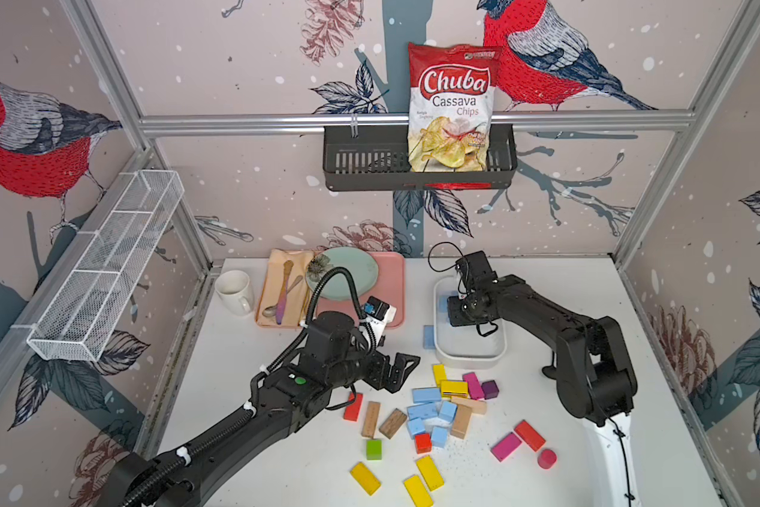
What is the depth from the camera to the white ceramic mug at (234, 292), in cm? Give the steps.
Real size ≈ 11.7 cm
Opposite edges: (230, 269), (238, 315)
Size in pixels = sqrt((238 - 230)^2 + (315 - 269)^2) = 47 px
Focal length ≈ 440 px
Distance = focal length * real size / size in pixels = 440 * 11.7 / 47 = 109.5 cm
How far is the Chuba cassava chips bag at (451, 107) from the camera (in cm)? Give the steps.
Real size ≈ 17.4 cm
Opposite edges: (407, 107), (495, 107)
Size in pixels = 495 - 407 = 88 px
Distance = focal length * real size / size in pixels = 440 * 17.4 / 88 = 87.0 cm
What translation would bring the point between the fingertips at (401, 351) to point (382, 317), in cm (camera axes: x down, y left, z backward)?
-6.7, 3.5, 9.4
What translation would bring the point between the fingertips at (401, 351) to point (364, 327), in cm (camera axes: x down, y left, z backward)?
-5.2, 6.4, 11.6
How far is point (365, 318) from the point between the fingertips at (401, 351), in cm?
15.1
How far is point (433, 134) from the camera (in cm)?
88.6
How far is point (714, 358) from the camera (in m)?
0.927
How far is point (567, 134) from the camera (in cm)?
99.6
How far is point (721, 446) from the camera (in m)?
0.914
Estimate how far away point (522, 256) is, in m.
1.272
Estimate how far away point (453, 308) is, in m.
0.965
